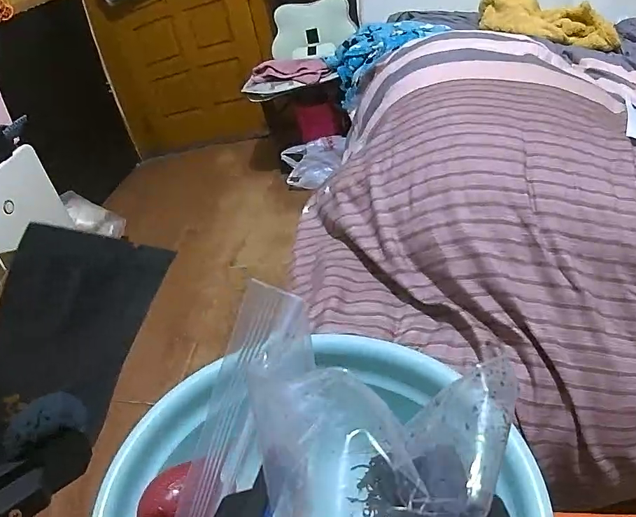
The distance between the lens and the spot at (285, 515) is 85 mm.
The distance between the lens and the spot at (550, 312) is 340 mm.
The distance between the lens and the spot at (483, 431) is 85 mm.
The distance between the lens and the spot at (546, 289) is 344 mm.
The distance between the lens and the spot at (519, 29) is 690 mm.
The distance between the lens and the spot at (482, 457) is 80 mm.
